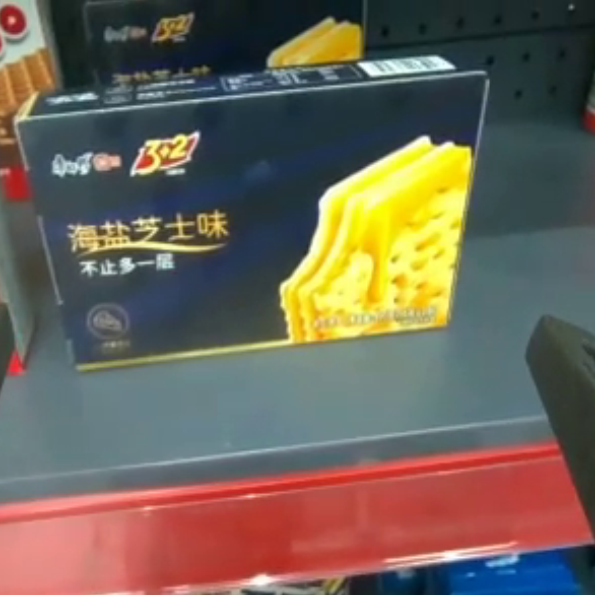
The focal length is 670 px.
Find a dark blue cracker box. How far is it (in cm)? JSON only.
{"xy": [157, 37], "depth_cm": 35.8}
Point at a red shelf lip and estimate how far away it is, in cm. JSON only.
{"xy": [80, 549], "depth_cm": 21.8}
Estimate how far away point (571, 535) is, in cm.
22.9
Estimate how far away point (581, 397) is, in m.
0.109
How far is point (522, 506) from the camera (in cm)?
22.4
